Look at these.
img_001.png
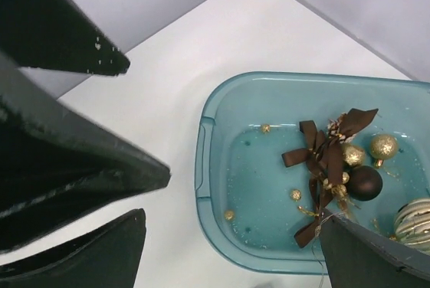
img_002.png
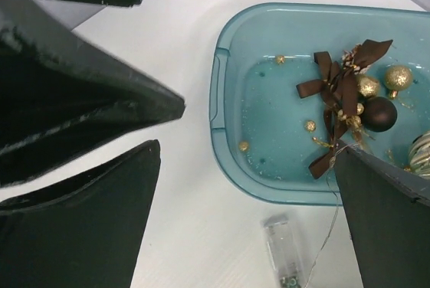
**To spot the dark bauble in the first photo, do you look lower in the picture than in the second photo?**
yes

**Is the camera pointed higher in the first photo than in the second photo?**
yes

